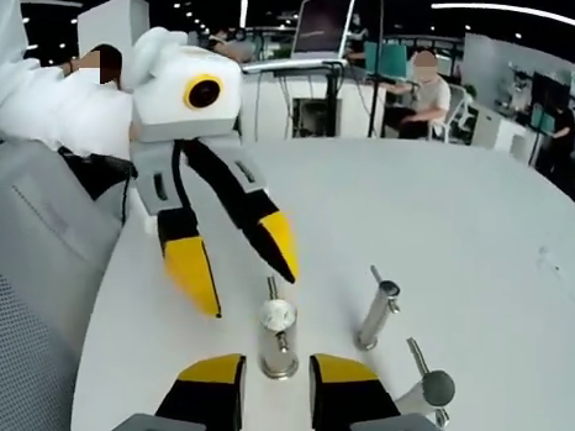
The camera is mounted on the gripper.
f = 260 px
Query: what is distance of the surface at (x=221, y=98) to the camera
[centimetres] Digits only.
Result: 16.3
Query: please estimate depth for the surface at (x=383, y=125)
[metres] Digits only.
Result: 2.104
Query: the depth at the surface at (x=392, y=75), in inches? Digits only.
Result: 58.7
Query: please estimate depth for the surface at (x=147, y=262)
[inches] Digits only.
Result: 9.4
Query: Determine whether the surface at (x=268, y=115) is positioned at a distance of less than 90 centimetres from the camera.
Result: Nope
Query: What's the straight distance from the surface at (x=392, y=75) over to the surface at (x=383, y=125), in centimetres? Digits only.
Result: 64.1
